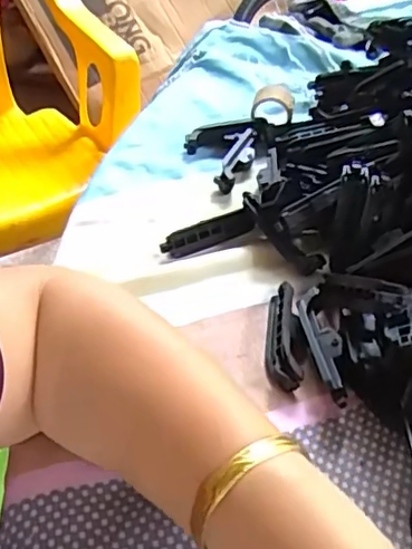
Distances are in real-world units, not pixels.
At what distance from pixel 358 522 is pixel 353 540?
0.012 meters

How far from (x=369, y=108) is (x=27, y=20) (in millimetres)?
2032

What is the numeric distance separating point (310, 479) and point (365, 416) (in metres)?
0.115

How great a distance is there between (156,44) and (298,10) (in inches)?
55.73

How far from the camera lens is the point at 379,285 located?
1.116ft

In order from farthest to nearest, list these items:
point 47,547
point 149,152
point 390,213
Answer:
point 149,152, point 390,213, point 47,547

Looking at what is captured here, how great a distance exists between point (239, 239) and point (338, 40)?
311 millimetres

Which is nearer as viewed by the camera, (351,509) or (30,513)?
(351,509)

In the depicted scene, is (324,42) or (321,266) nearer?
(321,266)

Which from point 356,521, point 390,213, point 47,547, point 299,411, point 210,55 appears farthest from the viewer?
point 210,55

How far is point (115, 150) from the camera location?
1.698 feet

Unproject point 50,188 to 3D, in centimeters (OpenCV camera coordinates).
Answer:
(-29.8, -16.7, 123.4)

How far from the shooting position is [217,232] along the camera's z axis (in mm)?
433

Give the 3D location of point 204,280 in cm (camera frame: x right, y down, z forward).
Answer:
(-0.1, 0.4, 41.2)

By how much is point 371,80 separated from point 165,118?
179 millimetres

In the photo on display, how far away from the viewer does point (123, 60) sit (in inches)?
46.03

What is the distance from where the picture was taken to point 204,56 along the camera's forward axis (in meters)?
0.632

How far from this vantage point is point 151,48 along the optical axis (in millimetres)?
2016

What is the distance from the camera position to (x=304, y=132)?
508mm

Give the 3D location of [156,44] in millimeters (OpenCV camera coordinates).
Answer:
(-155, -731, 2022)

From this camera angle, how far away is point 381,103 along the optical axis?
0.481 metres

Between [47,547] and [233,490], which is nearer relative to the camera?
[233,490]

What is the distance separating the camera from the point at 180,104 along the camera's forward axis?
1.898 feet
